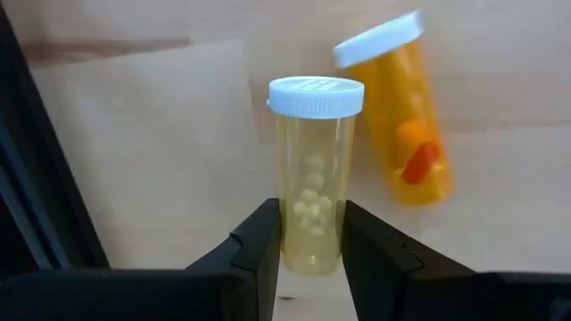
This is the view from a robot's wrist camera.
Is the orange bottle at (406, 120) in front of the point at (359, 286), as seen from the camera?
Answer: no
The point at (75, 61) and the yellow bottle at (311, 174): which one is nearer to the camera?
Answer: The yellow bottle at (311, 174).
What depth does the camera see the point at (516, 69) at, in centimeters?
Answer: Close to 10.9cm.
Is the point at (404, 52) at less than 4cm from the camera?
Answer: no
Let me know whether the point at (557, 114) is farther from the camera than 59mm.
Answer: yes
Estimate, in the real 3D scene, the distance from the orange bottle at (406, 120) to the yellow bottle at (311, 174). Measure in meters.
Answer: It's about 0.043m.
